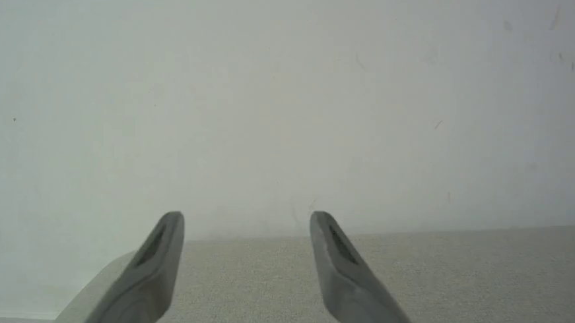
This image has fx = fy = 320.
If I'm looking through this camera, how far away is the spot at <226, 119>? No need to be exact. About 54 centimeters
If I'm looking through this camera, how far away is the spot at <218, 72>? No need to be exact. About 51 centimeters
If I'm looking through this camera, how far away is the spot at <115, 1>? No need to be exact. About 48 centimeters
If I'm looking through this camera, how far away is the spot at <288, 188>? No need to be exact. About 59 centimeters
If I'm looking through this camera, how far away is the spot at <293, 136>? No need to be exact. About 55 centimeters
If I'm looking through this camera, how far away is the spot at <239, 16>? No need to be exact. About 48 centimeters
